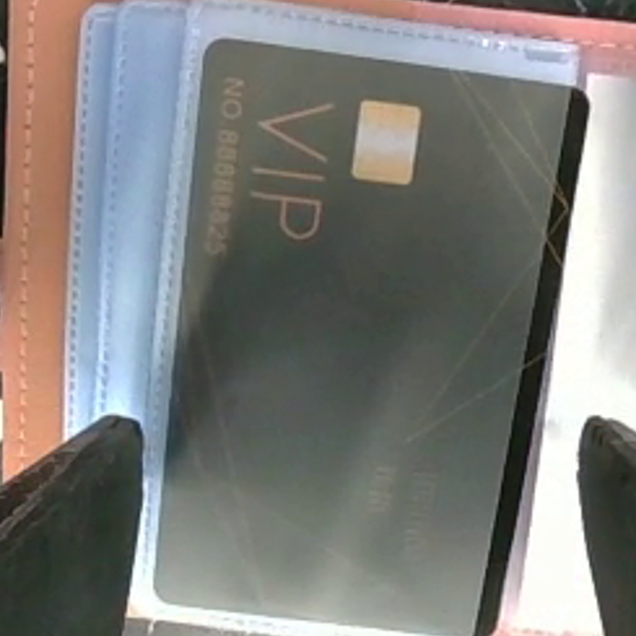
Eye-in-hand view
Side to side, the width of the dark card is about 5.3cm.
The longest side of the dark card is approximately 8.7cm.
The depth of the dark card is 14.3cm.
